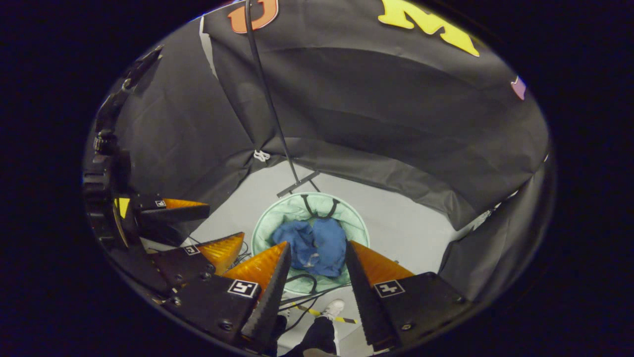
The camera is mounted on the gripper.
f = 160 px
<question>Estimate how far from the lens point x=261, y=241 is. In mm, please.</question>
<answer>about 632 millimeters</answer>
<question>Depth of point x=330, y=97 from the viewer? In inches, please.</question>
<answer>about 21.3 inches</answer>
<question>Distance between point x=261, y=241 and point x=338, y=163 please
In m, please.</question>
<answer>about 0.660 meters</answer>
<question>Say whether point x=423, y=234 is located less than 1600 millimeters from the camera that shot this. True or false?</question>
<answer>true</answer>
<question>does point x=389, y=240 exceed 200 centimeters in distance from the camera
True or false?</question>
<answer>false</answer>
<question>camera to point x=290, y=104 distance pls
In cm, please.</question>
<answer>about 60.7 centimeters</answer>
